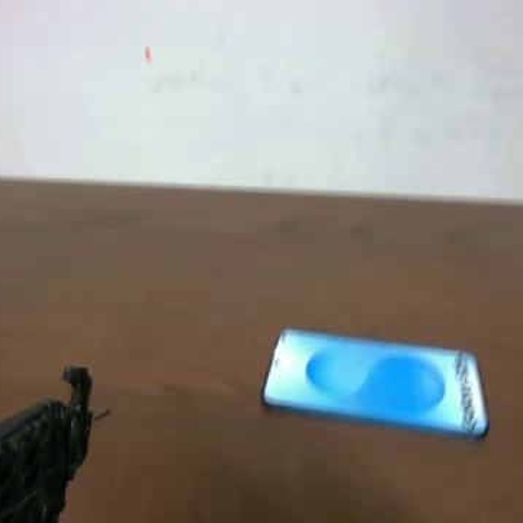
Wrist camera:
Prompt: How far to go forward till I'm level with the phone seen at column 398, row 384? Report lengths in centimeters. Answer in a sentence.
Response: In the gripper's forward direction, the gap from the tips to the phone seen at column 398, row 384 measures 20.3 centimeters.

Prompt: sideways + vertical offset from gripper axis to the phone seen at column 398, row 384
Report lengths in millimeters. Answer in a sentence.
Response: The sideways and vertical offset from the gripper's axis to the phone seen at column 398, row 384 is 68 millimeters to the right and 163 millimeters down.

